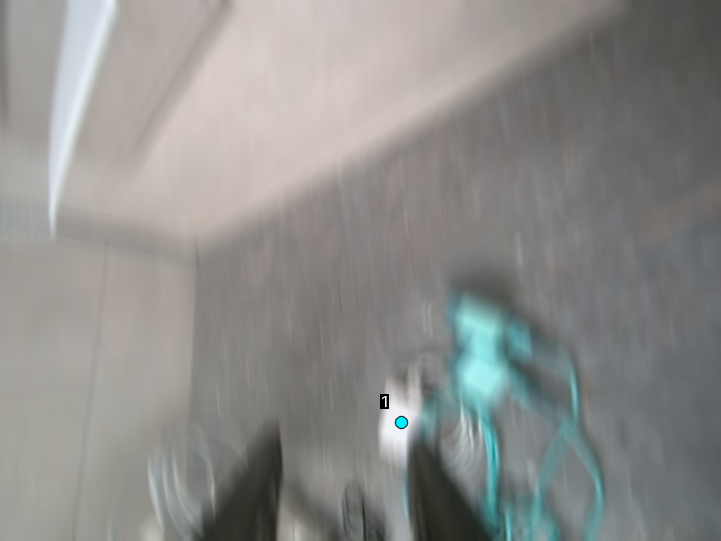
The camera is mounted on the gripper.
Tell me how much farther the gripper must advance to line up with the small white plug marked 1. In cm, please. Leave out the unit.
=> 13.9
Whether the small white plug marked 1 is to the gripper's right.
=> Yes.
